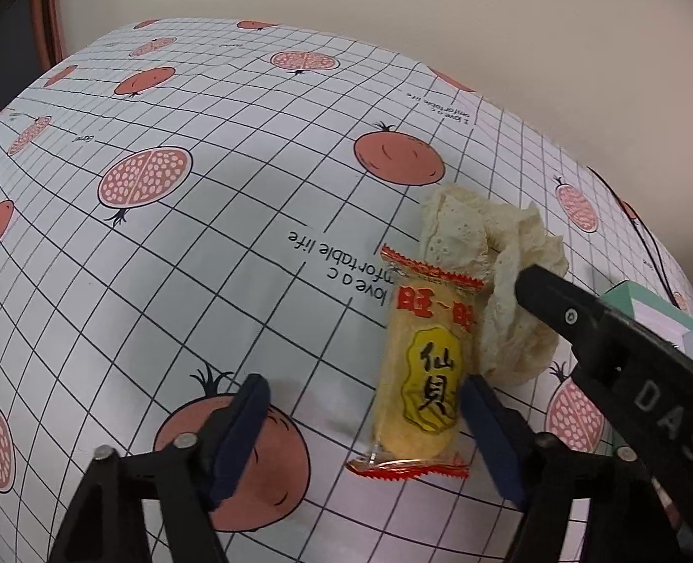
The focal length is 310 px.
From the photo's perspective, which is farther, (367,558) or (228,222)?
(228,222)

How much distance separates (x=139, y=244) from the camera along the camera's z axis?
14.1 cm

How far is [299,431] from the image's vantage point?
0.382ft

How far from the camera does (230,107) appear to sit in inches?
8.18

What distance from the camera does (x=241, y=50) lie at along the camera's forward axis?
26.8 centimetres

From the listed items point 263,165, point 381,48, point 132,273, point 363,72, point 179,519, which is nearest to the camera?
point 179,519

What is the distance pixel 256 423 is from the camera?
91mm

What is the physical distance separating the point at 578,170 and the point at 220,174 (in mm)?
382

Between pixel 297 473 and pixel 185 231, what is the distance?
0.133 meters

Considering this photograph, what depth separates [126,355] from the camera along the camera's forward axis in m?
0.115

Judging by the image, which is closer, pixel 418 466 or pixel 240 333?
pixel 418 466

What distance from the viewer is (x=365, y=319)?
0.477ft

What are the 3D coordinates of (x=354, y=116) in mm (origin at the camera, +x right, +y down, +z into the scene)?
(5, -134, 224)

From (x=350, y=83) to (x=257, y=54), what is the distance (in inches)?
4.82

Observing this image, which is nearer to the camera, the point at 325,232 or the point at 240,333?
the point at 240,333

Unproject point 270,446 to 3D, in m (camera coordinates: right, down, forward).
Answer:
(-0.032, 0.067, 0.111)

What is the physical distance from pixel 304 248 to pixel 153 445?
0.397ft

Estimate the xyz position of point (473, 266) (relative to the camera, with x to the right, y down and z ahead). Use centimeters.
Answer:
(6.0, -0.7, 13.6)

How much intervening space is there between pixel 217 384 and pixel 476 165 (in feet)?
0.785

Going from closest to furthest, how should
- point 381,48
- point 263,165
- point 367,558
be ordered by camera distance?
point 367,558, point 263,165, point 381,48

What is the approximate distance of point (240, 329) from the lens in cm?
13.2

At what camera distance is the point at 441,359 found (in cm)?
11.4

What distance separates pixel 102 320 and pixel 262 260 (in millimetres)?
92
